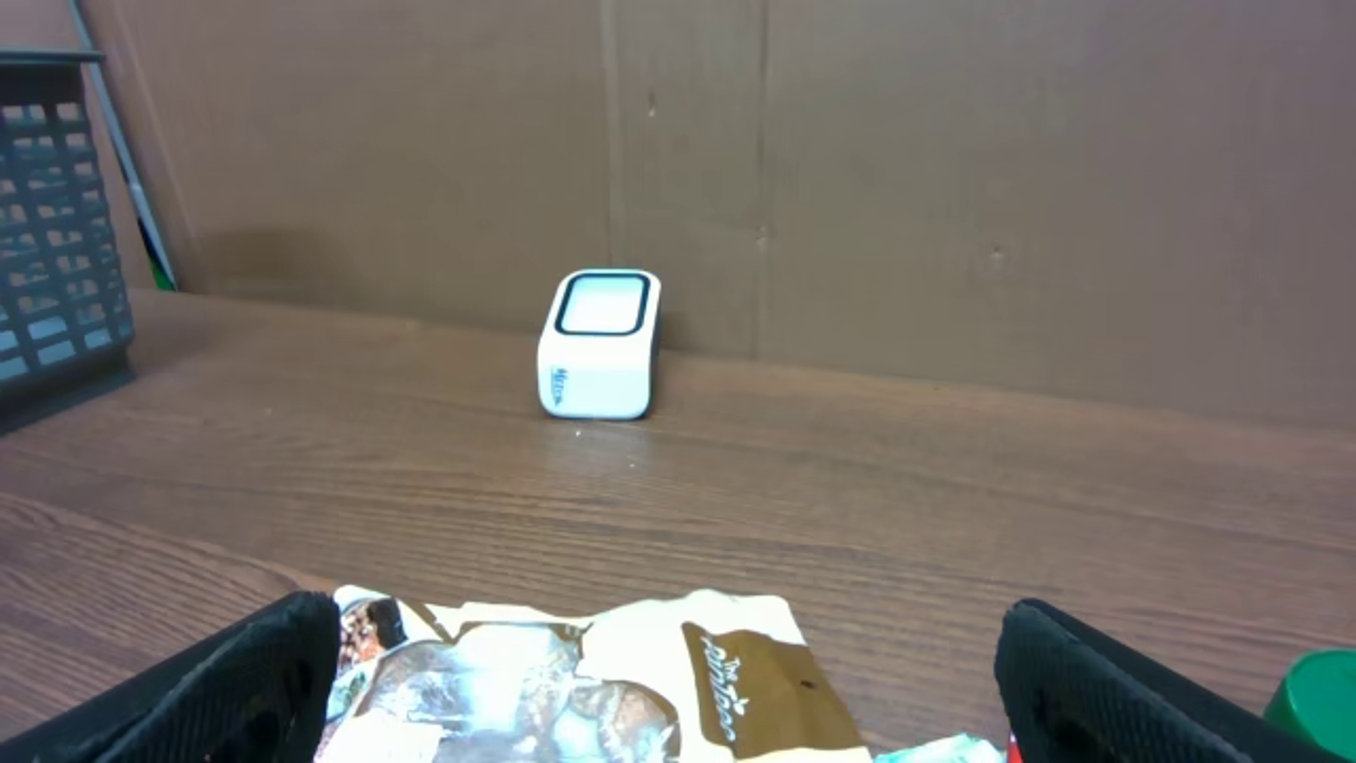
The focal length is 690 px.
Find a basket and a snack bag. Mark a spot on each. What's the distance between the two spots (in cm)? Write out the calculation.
Basket: pixel (64, 293), depth ≈ 56.6 cm
Snack bag: pixel (657, 681), depth ≈ 28.1 cm
Gap in the image plane ≈ 53.6 cm
Depth gap = 56.6 - 28.1 = 28.5 cm
Distance = sqrt(gap in the image plane^2 + depth gap^2) = sqrt(53.6^2 + 28.5^2) = 60.7 cm
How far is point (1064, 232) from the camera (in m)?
0.516
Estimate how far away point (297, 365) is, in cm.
67.1
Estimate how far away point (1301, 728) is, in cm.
20.3
